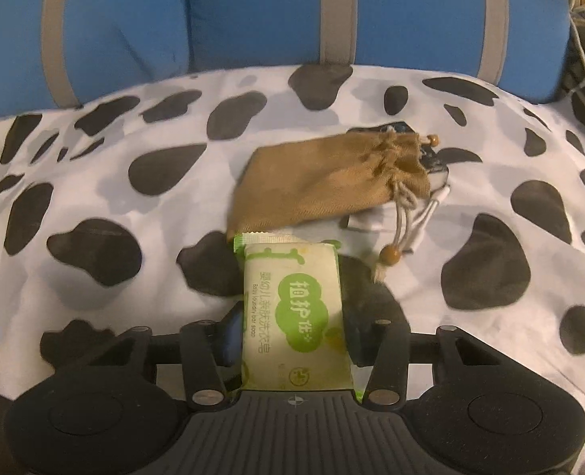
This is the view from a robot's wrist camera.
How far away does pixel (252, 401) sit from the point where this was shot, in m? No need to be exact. Depth: 0.06 meters.
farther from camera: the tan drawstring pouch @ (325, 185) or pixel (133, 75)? Pixel (133, 75) is the farther one.
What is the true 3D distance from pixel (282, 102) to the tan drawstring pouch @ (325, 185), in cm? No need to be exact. Roughly 17 centimeters in a straight line.
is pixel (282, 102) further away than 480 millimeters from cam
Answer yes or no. no
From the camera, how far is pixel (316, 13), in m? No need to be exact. 0.28 meters, roughly.
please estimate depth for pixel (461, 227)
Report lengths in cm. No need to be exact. Roughly 19 centimeters from the viewpoint.
